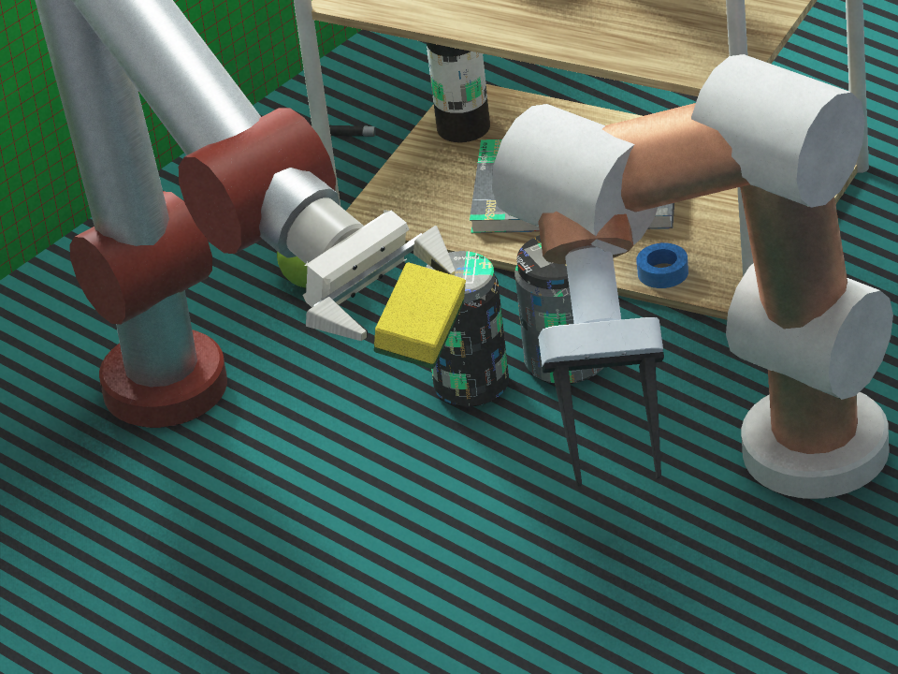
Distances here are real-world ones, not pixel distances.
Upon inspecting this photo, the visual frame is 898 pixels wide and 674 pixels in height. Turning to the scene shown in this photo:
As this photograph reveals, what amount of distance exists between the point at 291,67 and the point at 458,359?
0.777 m

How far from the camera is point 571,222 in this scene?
11.305 ft

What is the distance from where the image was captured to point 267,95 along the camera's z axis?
4.297 meters

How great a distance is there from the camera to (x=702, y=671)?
3486 mm

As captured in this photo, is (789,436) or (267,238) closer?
(267,238)

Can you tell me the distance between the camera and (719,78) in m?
3.423

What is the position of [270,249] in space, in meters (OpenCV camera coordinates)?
(-0.192, -0.094, 4.066)

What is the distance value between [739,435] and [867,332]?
0.221 metres

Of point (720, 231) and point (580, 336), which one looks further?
point (720, 231)

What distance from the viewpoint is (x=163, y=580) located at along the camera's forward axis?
365.9cm

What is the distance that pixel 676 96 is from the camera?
13.832 feet

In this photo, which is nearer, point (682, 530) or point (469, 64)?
point (682, 530)

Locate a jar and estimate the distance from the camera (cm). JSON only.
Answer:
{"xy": [473, 339], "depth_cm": 376.2}

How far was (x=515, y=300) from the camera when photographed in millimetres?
3954

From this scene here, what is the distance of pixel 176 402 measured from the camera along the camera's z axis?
3824 millimetres

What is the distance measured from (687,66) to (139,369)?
2.083 feet

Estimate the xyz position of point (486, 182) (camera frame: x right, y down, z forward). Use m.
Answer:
(0.041, -0.168, 4.077)

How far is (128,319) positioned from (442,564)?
16.31 inches
